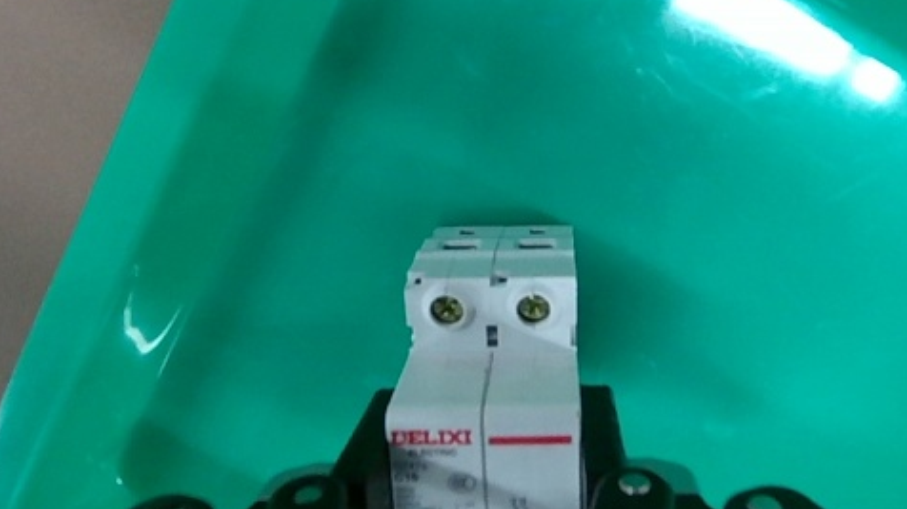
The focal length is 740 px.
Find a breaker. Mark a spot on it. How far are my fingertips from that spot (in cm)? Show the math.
Where the fingertips would meet: at (491, 426), depth ≈ 16.4 cm
Breaker: at (486, 403), depth ≈ 13.6 cm
Ahead = object depth - fingertip depth = 13.6 - 16.4 = -2.8 cm
Right of the fingertips ≈ 0.1 cm
Down from the fingertips ≈ -1.4 cm
Distance = sqrt(ahead^2 + right^2 + down^2) = sqrt((-2.8)^2 + 0.1^2 + (-1.4)^2) = 3.1 cm
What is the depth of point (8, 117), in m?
0.193
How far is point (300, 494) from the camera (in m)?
0.115
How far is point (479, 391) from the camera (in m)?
0.140
